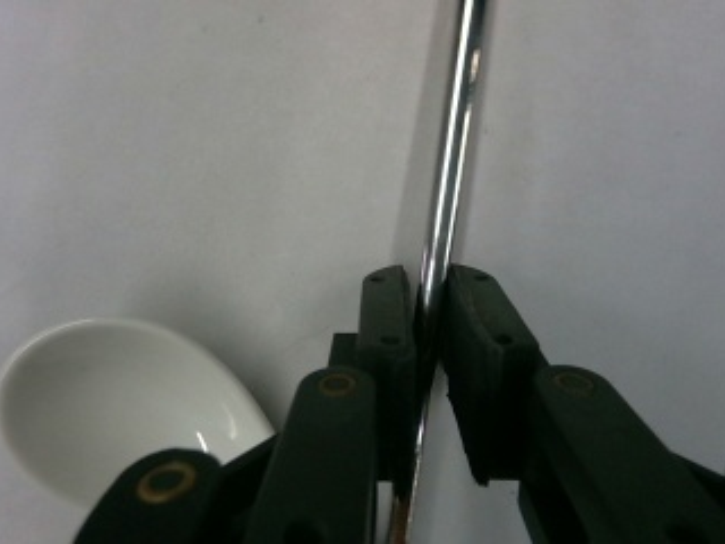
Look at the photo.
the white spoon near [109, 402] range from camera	4 inches
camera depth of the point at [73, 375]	4 inches
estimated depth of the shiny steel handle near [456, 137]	4 inches
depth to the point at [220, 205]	4 inches
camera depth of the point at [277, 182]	4 inches
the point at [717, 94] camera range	4 inches
